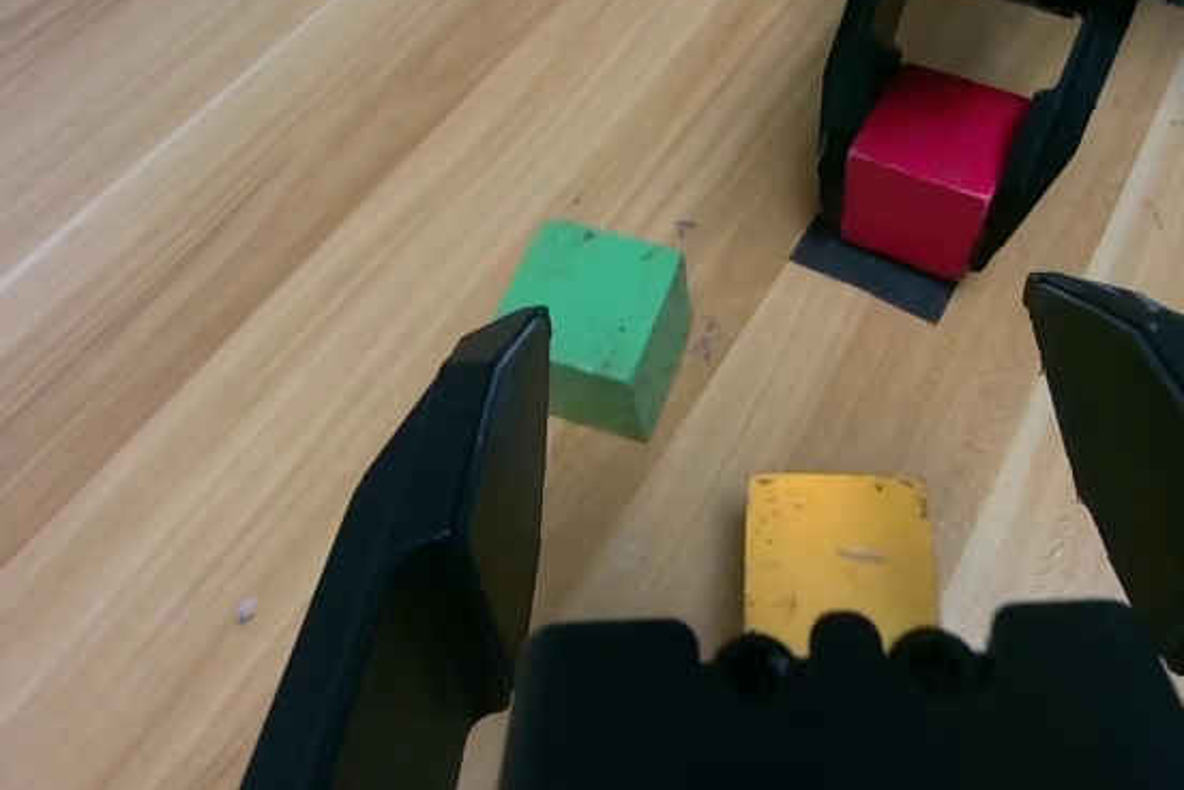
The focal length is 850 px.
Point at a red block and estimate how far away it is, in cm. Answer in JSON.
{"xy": [927, 170], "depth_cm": 23.3}
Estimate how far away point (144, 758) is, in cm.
19.3
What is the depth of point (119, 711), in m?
0.199
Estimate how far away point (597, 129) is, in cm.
30.0
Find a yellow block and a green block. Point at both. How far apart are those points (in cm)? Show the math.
Yellow block: pixel (839, 557), depth ≈ 17.9 cm
Green block: pixel (599, 329), depth ≈ 21.1 cm
Difference across the image ≈ 7.1 cm
Depth difference = 21.1 - 17.9 = 3.2 cm
Distance = √(difference across the image² + depth difference²) = √(7.1² + 3.2²) = 7.8 cm
